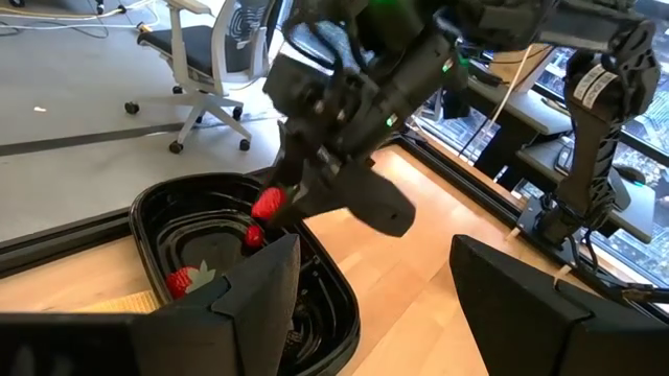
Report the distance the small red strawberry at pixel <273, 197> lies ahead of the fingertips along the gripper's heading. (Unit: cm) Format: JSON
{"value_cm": 19.2}
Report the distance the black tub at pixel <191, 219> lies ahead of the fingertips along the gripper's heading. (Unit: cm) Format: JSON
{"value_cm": 22.4}
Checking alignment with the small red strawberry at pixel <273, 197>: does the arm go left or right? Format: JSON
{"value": "left"}
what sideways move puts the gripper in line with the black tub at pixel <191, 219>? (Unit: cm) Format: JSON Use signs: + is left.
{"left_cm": 16.3}
